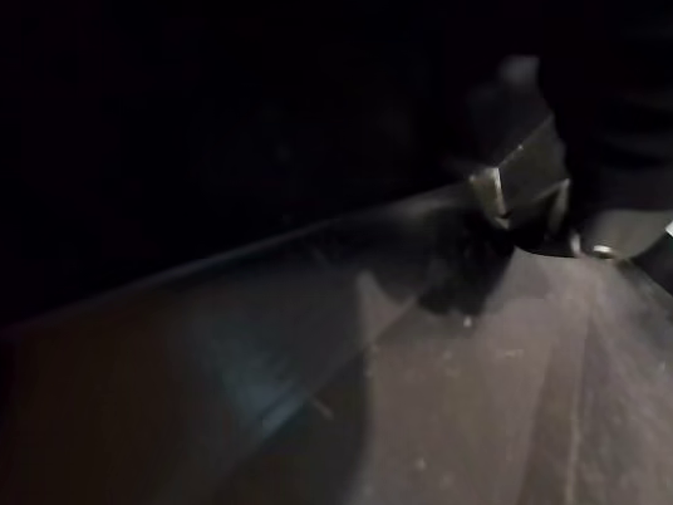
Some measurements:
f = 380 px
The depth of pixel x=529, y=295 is 8.4 cm.
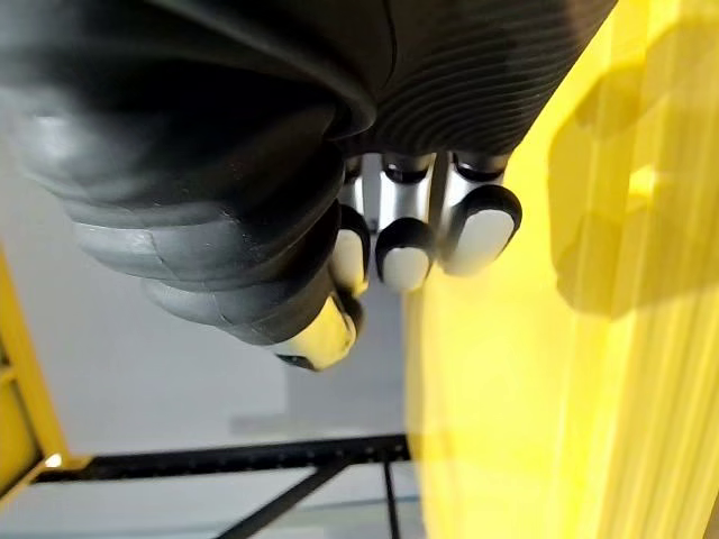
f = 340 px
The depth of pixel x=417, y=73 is 6.4 cm.
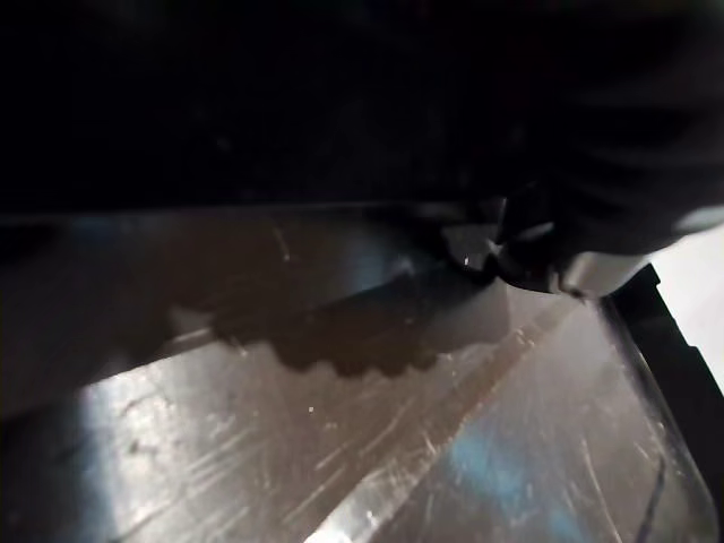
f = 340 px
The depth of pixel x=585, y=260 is 7.0 cm.
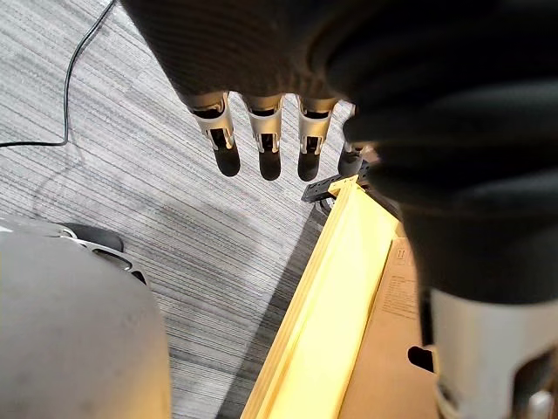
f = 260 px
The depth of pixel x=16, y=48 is 44.8 cm.
